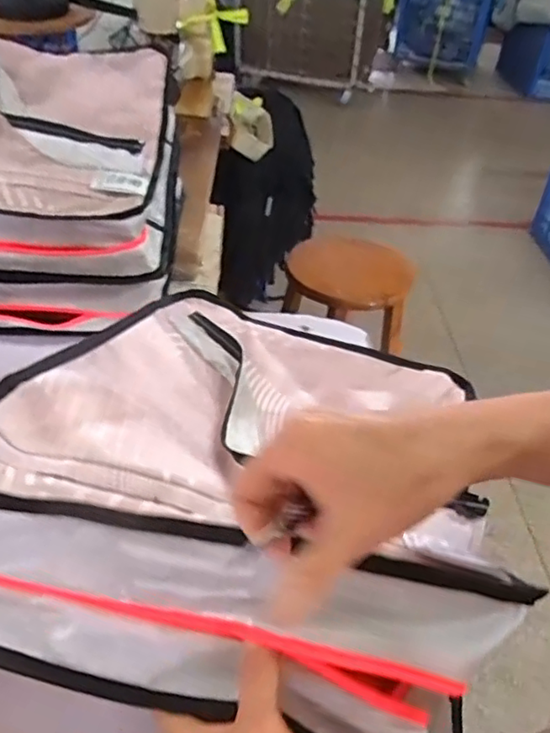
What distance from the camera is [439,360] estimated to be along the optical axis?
6.978ft

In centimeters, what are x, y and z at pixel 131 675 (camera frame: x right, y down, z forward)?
(-8.3, 17.8, 33.1)

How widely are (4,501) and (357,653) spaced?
0.199 meters

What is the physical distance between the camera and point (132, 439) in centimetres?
42.1

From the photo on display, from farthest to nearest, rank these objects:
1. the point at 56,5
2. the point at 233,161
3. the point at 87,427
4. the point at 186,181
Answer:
the point at 233,161 → the point at 56,5 → the point at 186,181 → the point at 87,427

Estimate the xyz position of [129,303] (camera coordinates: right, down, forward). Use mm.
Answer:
(-195, -80, 814)

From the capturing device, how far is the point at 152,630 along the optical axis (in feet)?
1.079

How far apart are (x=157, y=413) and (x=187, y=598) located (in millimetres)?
198

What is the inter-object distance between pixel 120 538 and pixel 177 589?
42 mm

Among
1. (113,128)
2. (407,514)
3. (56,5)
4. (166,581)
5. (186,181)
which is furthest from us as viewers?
(56,5)

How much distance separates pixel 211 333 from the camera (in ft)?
2.190

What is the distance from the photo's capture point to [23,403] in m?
0.412

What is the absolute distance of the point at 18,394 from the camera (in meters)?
0.418

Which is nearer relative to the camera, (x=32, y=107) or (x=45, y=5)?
(x=32, y=107)

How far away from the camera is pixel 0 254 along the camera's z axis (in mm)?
737

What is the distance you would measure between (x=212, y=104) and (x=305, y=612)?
1408 mm

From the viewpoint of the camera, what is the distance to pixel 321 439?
0.285 metres

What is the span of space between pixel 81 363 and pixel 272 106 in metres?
1.415

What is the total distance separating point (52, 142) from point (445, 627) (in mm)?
750

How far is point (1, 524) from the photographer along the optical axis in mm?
315

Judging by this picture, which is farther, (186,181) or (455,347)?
(455,347)

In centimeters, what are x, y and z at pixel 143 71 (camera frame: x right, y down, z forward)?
(-20.1, -44.5, 96.2)

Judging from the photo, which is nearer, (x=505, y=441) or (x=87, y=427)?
(x=505, y=441)
